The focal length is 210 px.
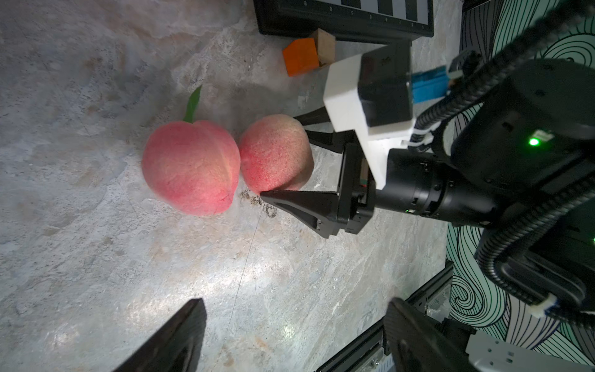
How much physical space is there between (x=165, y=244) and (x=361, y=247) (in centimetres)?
31.3

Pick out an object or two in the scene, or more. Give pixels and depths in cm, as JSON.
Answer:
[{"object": "pinker peach", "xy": [191, 167], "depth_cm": 15.4}, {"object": "orange cube", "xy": [301, 59], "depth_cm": 24.6}]

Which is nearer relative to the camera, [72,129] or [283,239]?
[72,129]

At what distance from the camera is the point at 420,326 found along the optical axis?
2.87 inches

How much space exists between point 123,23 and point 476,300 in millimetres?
982

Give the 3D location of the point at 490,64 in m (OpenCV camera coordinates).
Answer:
(0.099, -0.059, 0.104)

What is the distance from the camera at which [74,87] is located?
0.522 feet

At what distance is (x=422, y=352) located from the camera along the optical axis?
6.8cm

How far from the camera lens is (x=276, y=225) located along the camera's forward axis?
27.6 centimetres

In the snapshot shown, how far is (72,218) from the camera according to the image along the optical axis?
166mm

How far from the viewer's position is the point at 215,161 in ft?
0.528

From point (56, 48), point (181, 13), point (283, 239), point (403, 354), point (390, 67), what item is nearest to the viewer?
point (403, 354)

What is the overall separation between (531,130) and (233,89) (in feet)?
0.788

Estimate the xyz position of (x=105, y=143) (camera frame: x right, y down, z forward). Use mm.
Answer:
(-155, -36, 172)

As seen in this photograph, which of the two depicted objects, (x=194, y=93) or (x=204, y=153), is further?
(x=194, y=93)

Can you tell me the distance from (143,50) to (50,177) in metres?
0.120

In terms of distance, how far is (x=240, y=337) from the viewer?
0.259m

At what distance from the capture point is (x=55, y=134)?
0.155 meters
